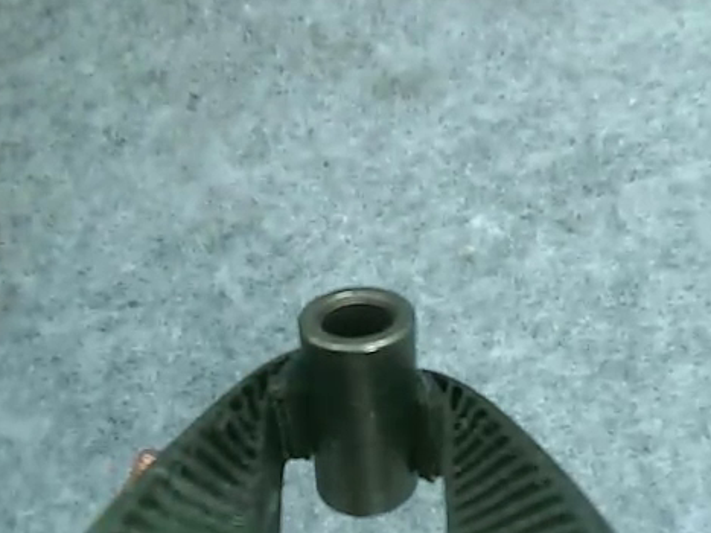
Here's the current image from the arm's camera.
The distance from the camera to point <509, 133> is 16.4 cm.
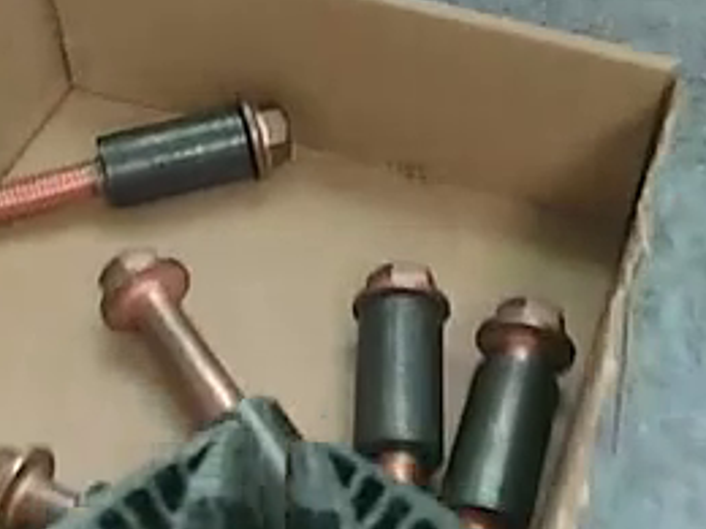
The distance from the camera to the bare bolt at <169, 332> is 25.4 cm.
